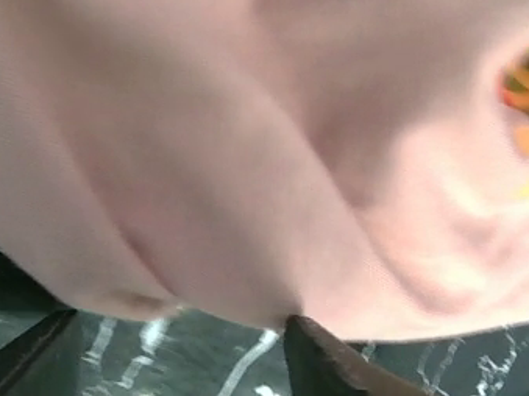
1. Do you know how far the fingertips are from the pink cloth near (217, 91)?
5.9 cm
